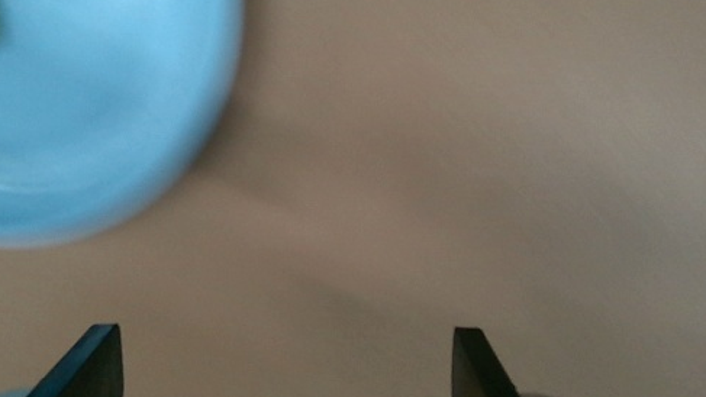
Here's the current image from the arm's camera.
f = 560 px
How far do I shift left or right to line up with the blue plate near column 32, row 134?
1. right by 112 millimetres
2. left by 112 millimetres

2

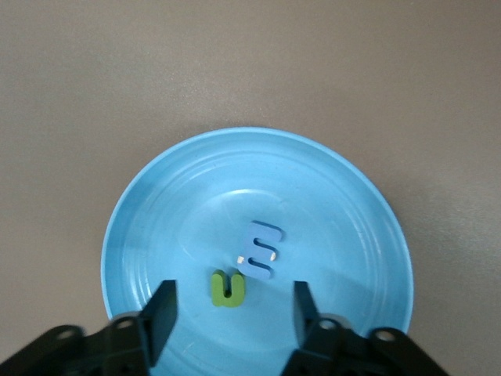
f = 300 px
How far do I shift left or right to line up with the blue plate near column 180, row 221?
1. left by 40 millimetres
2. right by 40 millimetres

1

